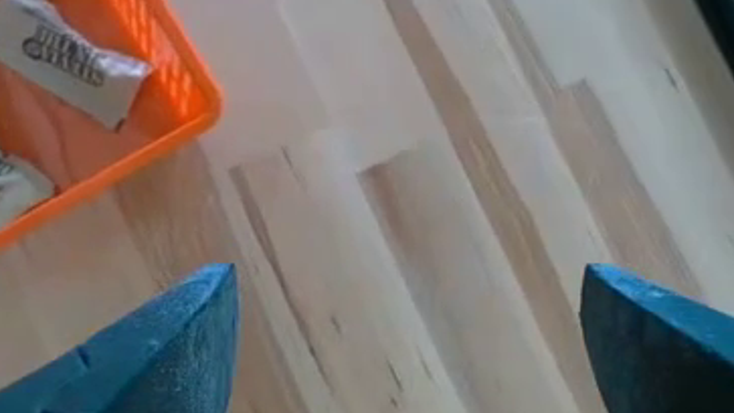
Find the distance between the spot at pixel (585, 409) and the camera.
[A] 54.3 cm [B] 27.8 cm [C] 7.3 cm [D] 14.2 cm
[B] 27.8 cm
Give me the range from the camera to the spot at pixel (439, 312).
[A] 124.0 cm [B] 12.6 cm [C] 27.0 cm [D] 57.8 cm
[C] 27.0 cm
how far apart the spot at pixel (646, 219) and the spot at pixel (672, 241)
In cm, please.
1.6 cm.
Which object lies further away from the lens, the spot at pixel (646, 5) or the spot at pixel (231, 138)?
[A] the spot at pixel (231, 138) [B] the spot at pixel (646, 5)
[B] the spot at pixel (646, 5)
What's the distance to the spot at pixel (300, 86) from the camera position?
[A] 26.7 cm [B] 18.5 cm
[A] 26.7 cm
